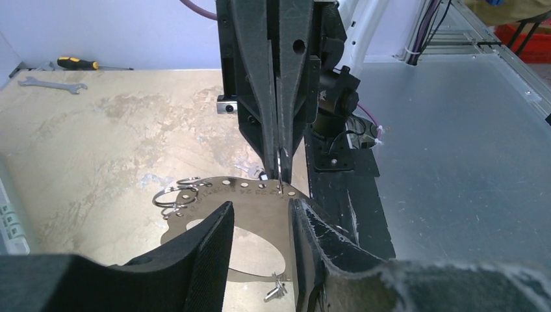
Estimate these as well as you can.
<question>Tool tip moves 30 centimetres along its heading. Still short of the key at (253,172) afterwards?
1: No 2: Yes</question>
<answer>1</answer>
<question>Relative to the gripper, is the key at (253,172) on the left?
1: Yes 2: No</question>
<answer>1</answer>
